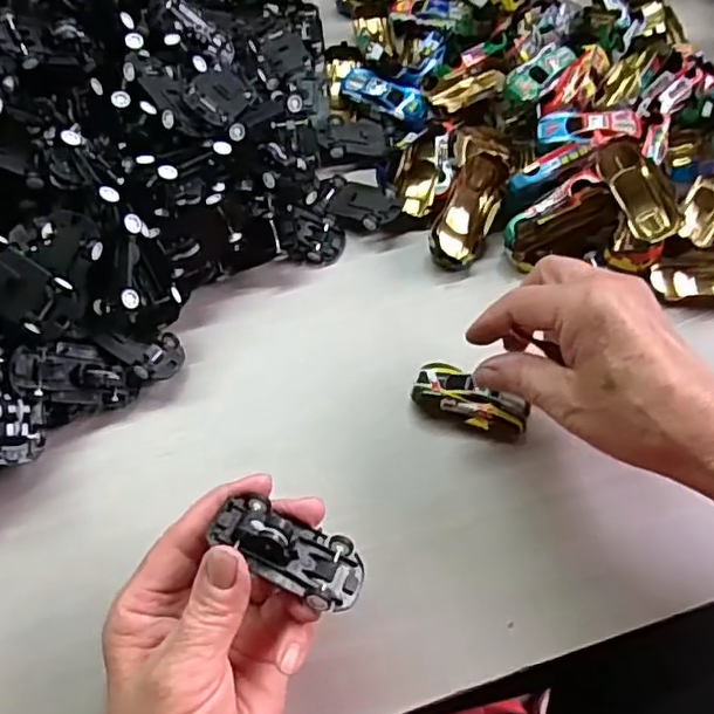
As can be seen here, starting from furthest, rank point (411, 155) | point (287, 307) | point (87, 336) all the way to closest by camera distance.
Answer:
point (411, 155), point (287, 307), point (87, 336)

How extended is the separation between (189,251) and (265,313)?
5.7cm

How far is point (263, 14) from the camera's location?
519 mm

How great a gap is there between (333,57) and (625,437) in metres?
0.354

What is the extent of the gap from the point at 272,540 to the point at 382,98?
319mm

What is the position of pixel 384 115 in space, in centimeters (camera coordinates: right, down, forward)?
(1.9, -16.6, 47.4)

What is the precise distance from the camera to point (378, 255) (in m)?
0.432

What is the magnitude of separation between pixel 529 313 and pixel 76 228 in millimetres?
226

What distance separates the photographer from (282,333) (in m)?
0.399

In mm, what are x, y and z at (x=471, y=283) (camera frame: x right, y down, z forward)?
(69, -44, 416)

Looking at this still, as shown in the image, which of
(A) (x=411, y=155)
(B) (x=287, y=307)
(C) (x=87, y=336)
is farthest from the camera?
(A) (x=411, y=155)

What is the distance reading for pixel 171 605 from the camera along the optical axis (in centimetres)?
27.7

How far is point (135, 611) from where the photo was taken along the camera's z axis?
0.274 meters

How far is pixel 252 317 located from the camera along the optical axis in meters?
0.405

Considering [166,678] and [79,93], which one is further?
[79,93]

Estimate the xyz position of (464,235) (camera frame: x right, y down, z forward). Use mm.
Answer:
(65, -74, 419)

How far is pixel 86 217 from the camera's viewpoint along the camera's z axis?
13.70 inches

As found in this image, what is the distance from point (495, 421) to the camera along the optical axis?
1.184 ft

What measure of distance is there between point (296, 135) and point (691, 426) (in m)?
0.299

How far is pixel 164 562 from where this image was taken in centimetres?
28.2

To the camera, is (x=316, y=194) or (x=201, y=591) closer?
(x=201, y=591)

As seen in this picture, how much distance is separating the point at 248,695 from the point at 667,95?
43.1 cm

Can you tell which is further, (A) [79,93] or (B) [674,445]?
(A) [79,93]
